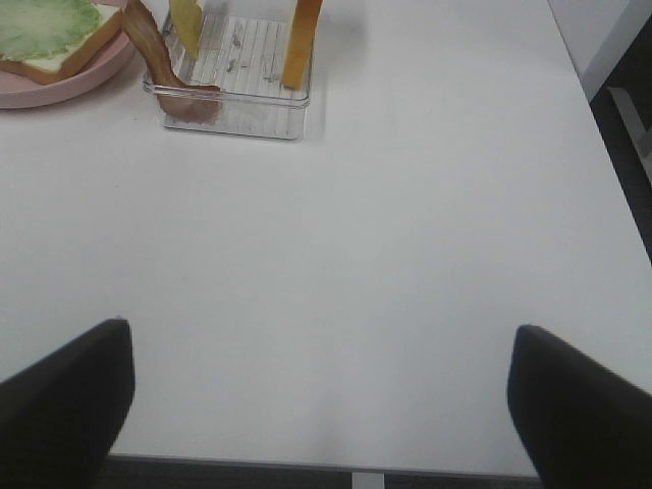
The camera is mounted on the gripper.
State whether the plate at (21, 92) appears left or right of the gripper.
left

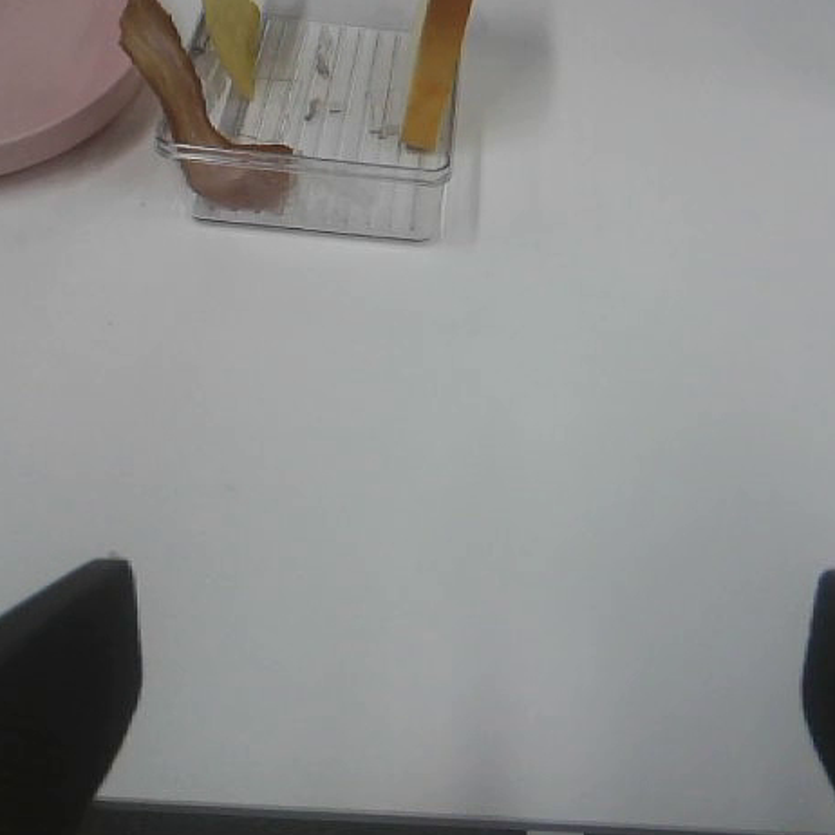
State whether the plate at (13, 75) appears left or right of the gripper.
left

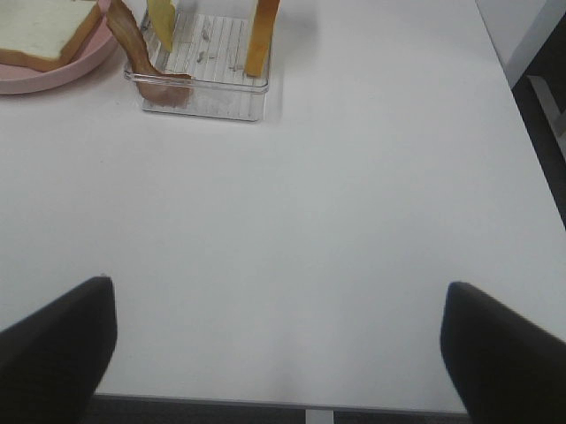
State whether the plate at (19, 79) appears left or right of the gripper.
left

